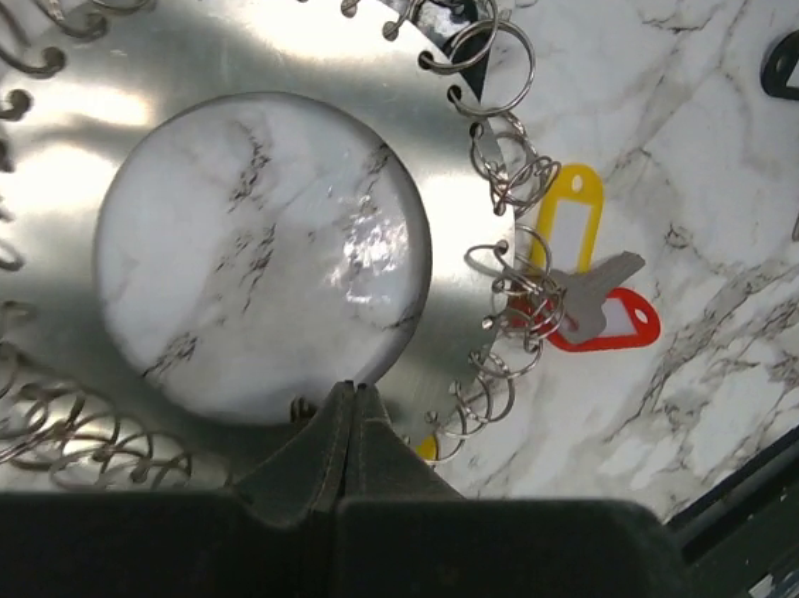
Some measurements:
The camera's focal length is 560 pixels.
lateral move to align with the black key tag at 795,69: 15.6 cm to the right
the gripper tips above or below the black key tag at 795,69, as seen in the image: below
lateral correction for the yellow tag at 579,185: right
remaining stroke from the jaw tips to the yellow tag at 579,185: 6.7 cm
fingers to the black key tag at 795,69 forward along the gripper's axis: 11.7 cm
